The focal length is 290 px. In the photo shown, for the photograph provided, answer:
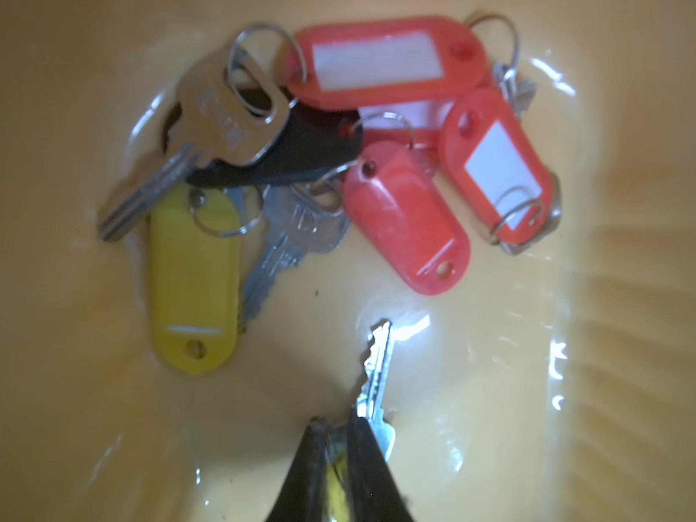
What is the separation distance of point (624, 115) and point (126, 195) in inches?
5.20

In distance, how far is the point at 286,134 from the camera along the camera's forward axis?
73mm

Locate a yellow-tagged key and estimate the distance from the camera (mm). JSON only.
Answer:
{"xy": [377, 361], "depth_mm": 97}

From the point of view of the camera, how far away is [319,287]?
8.9cm

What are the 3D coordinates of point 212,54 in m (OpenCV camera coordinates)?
(-0.032, -0.046, 0.068)

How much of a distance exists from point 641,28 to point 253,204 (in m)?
0.102

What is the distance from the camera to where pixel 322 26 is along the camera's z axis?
0.071 m

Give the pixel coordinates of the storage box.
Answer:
[35,272]

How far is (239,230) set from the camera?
7.7 centimetres

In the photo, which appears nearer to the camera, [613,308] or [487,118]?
[487,118]

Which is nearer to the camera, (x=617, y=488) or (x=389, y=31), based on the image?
(x=389, y=31)

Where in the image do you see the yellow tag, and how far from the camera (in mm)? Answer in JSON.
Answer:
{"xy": [335, 493], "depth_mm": 89}

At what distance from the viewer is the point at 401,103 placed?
72mm

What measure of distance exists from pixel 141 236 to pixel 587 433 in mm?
163

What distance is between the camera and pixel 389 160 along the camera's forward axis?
75 millimetres

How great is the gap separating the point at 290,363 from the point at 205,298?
0.032 metres

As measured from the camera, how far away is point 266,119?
0.227 feet

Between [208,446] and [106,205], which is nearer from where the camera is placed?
[106,205]

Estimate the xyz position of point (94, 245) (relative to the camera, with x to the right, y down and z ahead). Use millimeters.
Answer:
(-59, -3, 66)

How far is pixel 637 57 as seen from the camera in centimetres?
7.6
